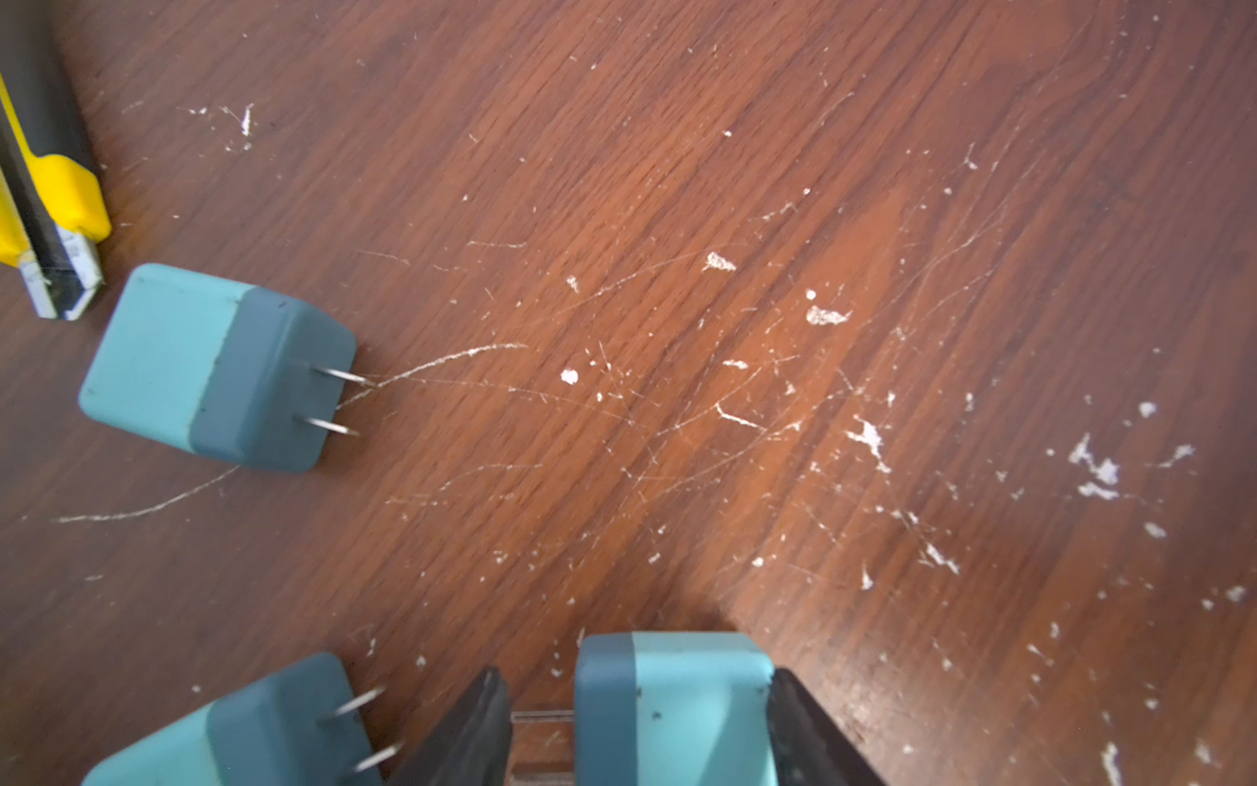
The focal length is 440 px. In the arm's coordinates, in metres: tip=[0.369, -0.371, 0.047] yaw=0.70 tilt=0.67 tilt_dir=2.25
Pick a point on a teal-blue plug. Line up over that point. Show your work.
Teal-blue plug: pixel (672, 709)
Going straight down, the gripper lands at: (629, 677)
Error right in the picture ≈ 0.009 m
Error up in the picture ≈ -0.005 m
Picture right, in the arm's axes = (cos(yaw), sin(yaw)) = (cos(0.70), sin(0.70)) = (0.765, 0.644)
Picture up, in the arm's axes = (-sin(yaw), cos(yaw)) = (-0.644, 0.765)
Move = error right × picture right + error up × picture up = 0.009 × (0.765, 0.644) + (-0.005) × (-0.644, 0.765) = (0.010, 0.002) m
Goal = tip + move = (0.369, -0.371) + (0.010, 0.002) = (0.379, -0.369) m
Length of the move = √(0.010² + 0.002²) = 0.010 m
Lined up before moving (within 0.02 m)? 0.010 < 0.02, so yes
